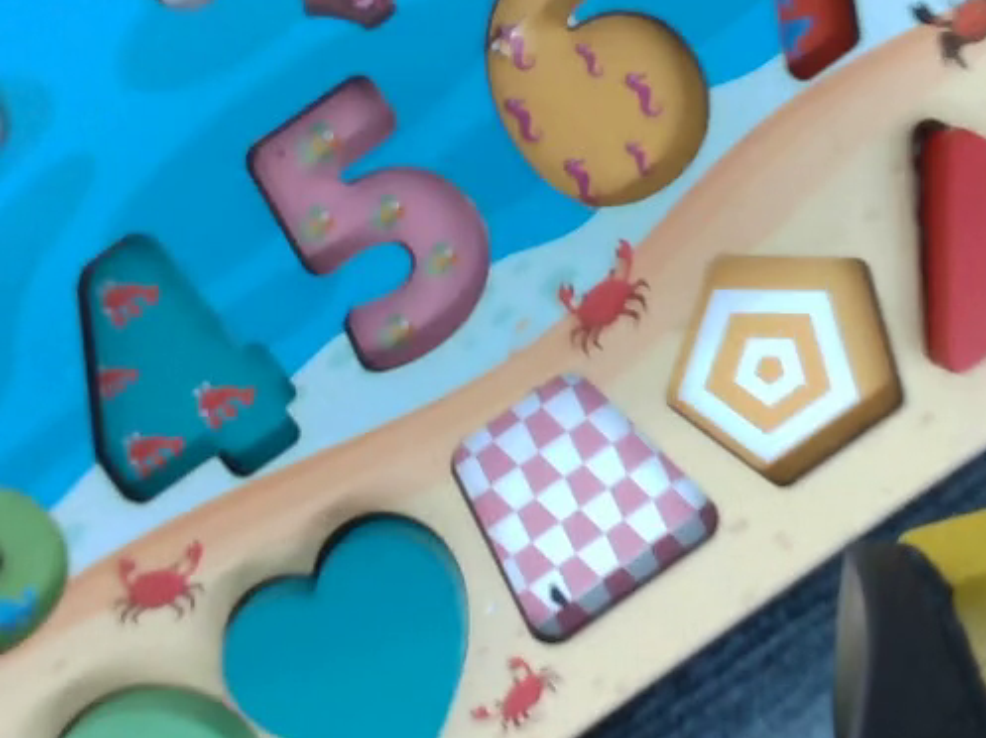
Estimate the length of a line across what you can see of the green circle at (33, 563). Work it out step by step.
True size ≈ 2.0 cm
Edge pixels: (33, 500), (33, 631)
Size in pixels = 631 - 500 = 131 px
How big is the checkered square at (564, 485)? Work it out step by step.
True size ≈ 3.4 cm
Edge pixels: (511, 408), (636, 587)
Size in pixels = sqrt((636 - 511)^2 + (587 - 408)^2) = 218 px
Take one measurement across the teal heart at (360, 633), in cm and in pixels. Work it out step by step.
True size ≈ 3.4 cm
Edge pixels: (240, 604), (463, 659)
Size in pixels = sqrt((463 - 240)^2 + (659 - 604)^2) = 230 px
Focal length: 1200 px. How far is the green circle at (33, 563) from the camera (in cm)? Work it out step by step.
Depth = focal length * true size / size in pixels = 1200 * 2.0 / 131 = 18.3 cm
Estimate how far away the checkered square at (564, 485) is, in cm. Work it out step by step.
Depth = focal length * true size / size in pixels = 1200 * 3.4 / 218 = 18.7 cm
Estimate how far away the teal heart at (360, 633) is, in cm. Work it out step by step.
Depth = focal length * true size / size in pixels = 1200 * 3.4 / 230 = 17.7 cm
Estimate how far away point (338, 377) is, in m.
0.181
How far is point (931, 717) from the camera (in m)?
0.082
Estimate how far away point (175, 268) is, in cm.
17.9
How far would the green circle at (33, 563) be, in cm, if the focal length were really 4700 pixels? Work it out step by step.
Depth = focal length * true size / size in pixels = 4700 * 2.0 / 131 = 71.8 cm
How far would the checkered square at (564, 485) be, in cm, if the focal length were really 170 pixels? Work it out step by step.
Depth = focal length * true size / size in pixels = 170 * 3.4 / 218 = 2.7 cm
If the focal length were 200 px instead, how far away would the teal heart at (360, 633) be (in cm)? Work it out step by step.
Depth = focal length * true size / size in pixels = 200 * 3.4 / 230 = 3.0 cm
